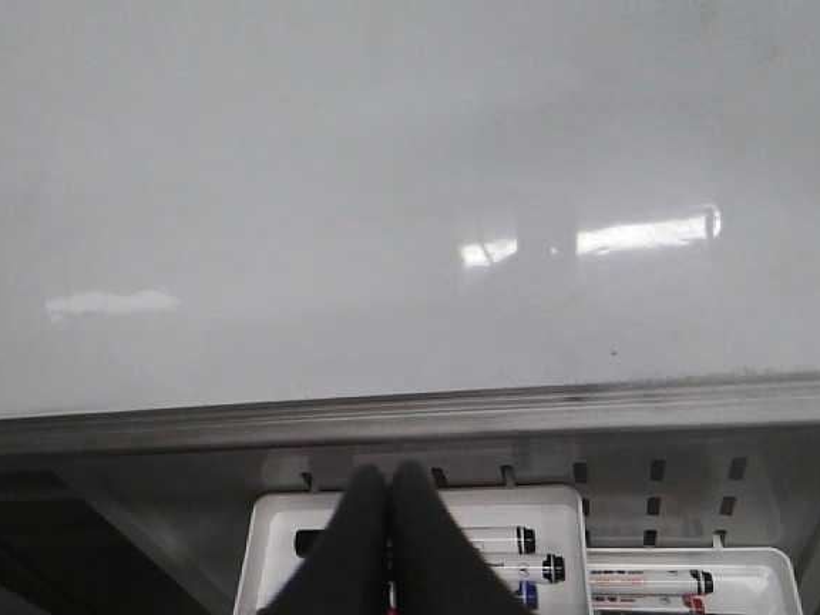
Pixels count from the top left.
### Gripper needs to go left or right to reach the marker near (607, 582)?
right

### What's the along-axis gap between the gripper tips and the marker near (607, 582) in centimetres?
24.4 cm

